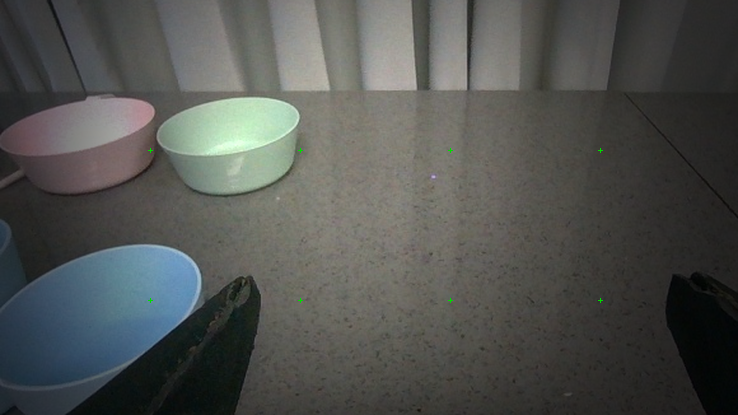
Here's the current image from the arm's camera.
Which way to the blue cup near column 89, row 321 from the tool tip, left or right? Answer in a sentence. To grasp the blue cup near column 89, row 321, the jaws have to slide left.
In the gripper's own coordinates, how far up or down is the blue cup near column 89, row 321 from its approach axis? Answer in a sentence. Seen from the wrist camera, the blue cup near column 89, row 321 sits off the gripper axis vertically, at 10.7 centimeters down.
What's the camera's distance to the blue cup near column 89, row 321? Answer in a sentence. As far as I can tell, the blue cup near column 89, row 321 is 23.4 centimeters from the camera.
